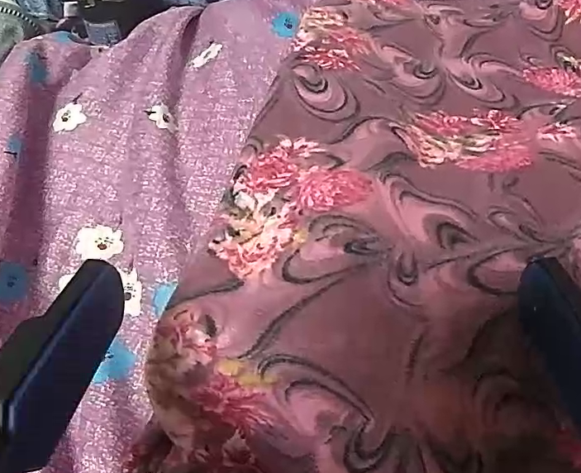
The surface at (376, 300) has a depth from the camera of 4.8 inches.
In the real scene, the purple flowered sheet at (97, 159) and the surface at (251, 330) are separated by 6.4 inches, point to point.
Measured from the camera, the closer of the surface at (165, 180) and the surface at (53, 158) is the surface at (165, 180).
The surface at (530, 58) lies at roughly 8.4 inches from the camera.
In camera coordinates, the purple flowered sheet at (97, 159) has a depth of 9.8 inches.
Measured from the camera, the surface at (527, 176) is 5.7 inches away.
